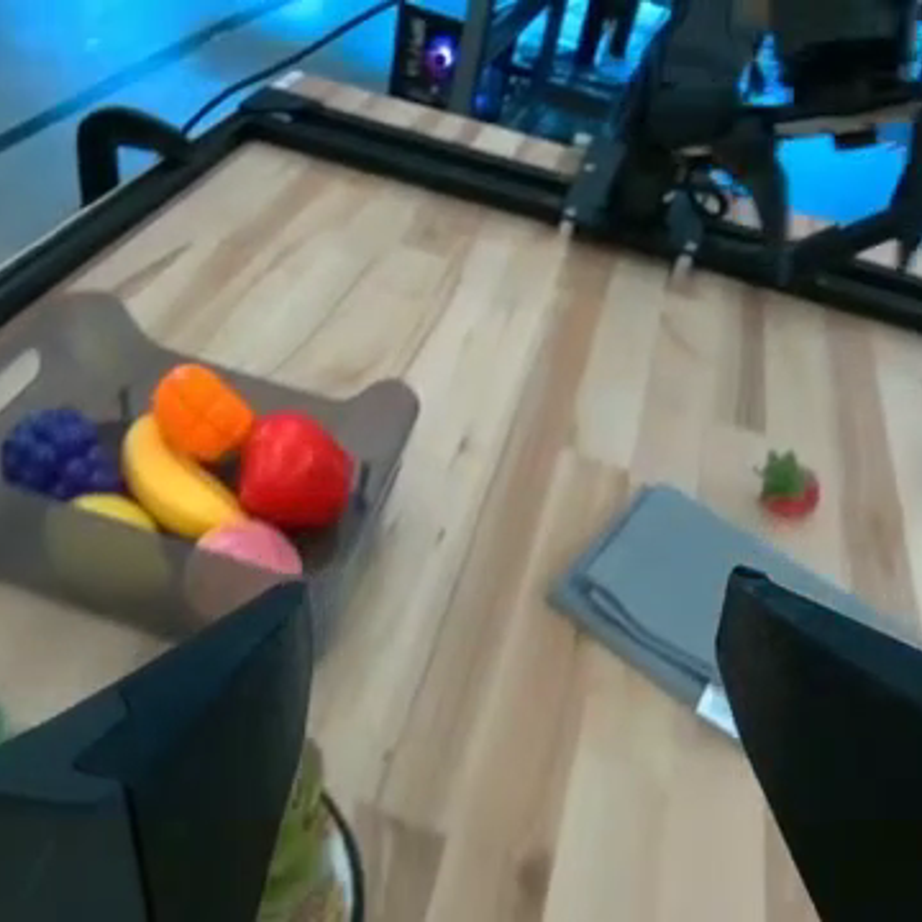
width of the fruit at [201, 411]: 52 mm.
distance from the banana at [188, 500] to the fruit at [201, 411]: 48 mm.
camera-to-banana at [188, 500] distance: 397 mm.
